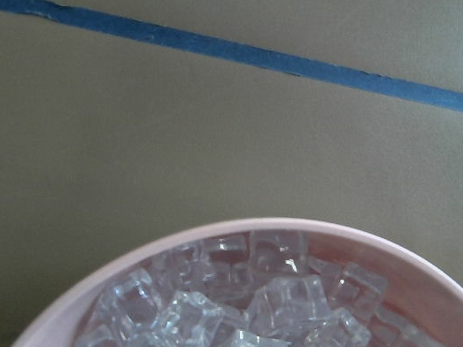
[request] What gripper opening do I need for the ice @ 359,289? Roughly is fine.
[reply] 1 inch
